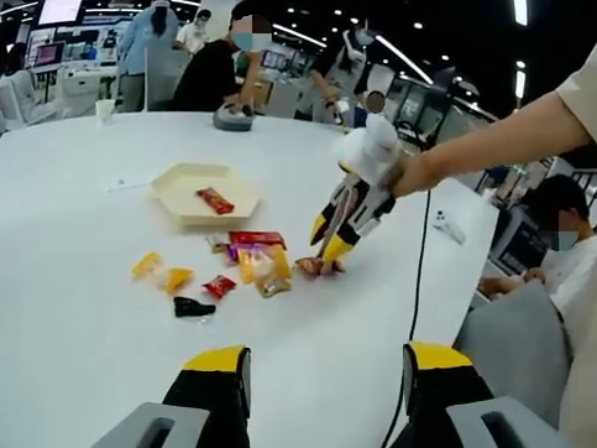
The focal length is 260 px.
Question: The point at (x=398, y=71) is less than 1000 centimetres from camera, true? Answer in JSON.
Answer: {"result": true}

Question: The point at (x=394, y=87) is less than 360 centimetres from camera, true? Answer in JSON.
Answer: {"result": false}

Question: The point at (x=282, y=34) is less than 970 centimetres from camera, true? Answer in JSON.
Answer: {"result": true}

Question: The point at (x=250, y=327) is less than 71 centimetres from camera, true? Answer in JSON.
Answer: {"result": true}

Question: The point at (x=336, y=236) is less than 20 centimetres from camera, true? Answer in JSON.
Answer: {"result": false}

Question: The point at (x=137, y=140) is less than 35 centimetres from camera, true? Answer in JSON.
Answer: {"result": false}

